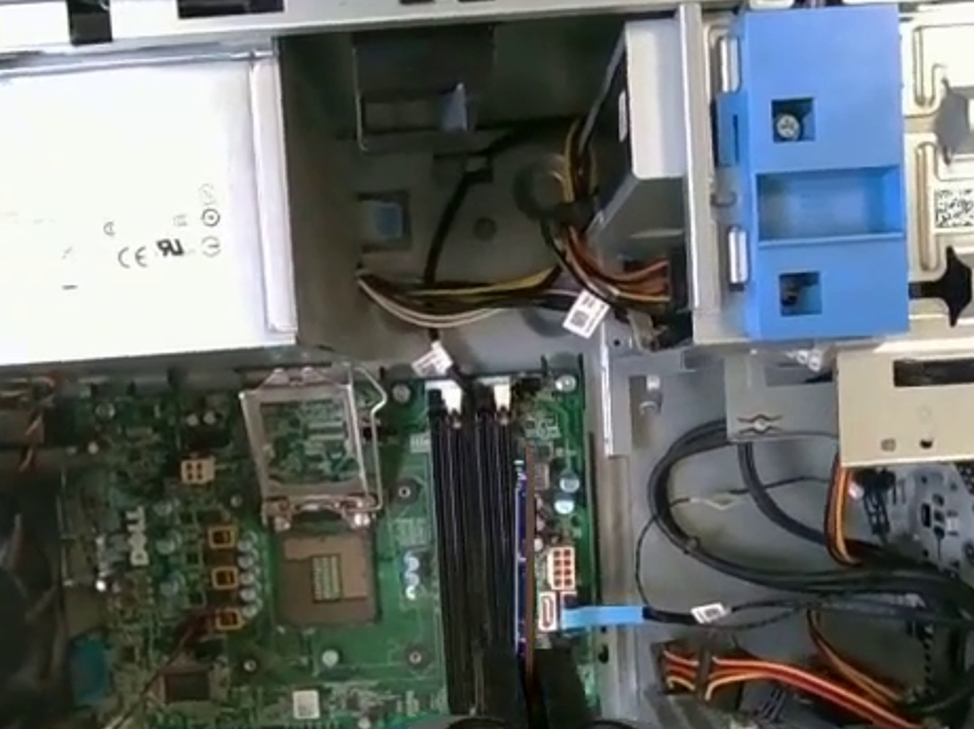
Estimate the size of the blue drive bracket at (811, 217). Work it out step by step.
Actual size ≈ 8.1 cm
Endpoints: (805, 9), (816, 338)
Apparent size = √((816 − 805)² + (338 − 9)²) = 329 px
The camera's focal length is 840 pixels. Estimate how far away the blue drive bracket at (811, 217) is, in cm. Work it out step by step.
Distance from the camera = focal length × actual size ÷ apparent size = 840 × 8.1 ÷ 329 = 20.7 cm
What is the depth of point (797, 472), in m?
0.38
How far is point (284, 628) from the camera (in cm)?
37.5
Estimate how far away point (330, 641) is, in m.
0.38
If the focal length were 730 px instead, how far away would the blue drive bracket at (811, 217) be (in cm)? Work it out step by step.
Distance from the camera = focal length × actual size ÷ apparent size = 730 × 8.1 ÷ 329 = 18.0 cm
